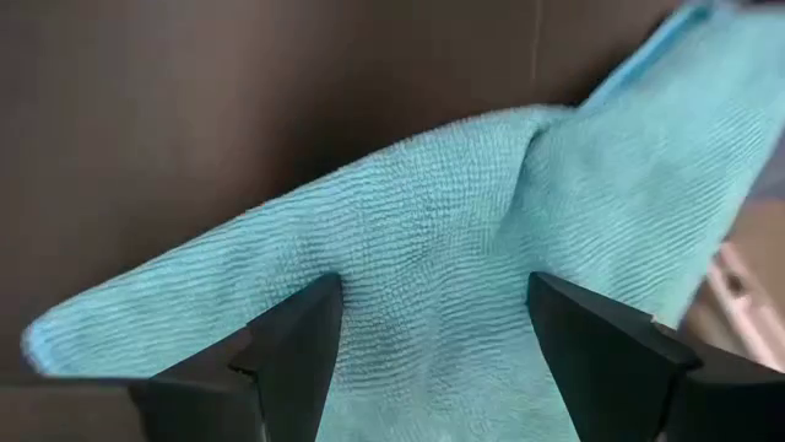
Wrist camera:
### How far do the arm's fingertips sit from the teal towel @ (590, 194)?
5.0 centimetres

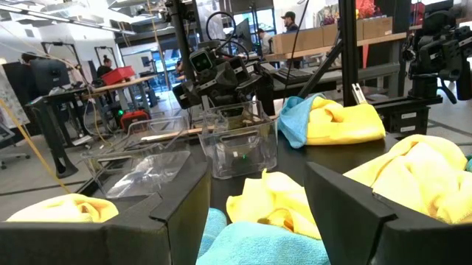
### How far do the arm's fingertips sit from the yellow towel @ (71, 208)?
34.4 centimetres

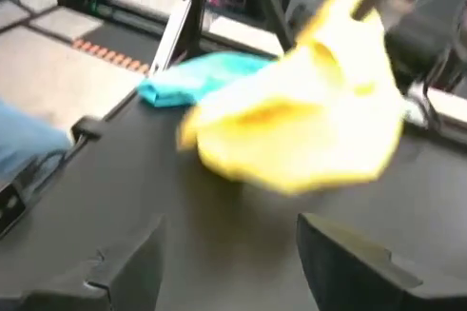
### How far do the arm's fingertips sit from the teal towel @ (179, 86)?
36.8 centimetres

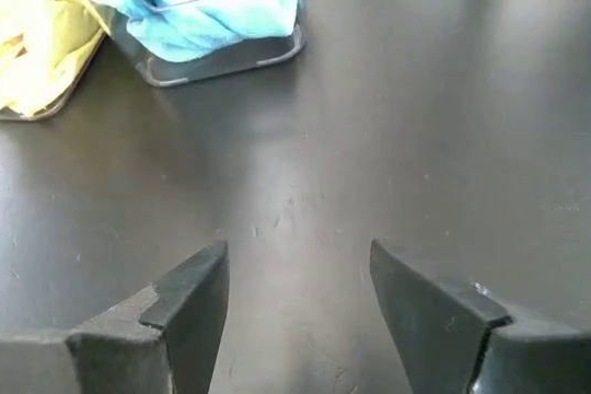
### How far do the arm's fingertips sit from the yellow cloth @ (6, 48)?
31.8 centimetres

